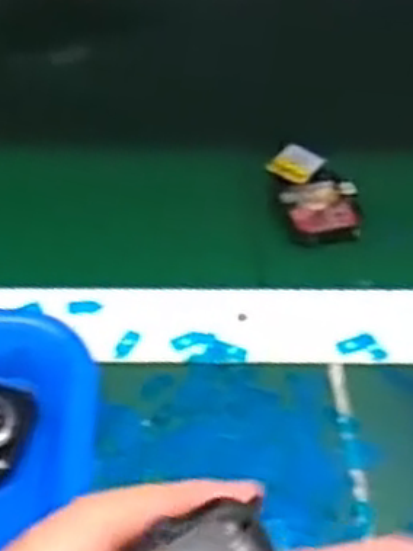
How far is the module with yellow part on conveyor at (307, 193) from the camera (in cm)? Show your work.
Edges: (311, 150), (311, 243)
True size ≈ 4.6 cm
Size in the image = 243 - 150 = 93 px
Focal length ≈ 1020 px
Depth = focal length × true size / size in the image = 1020 × 4.6 / 93 = 50.5 cm
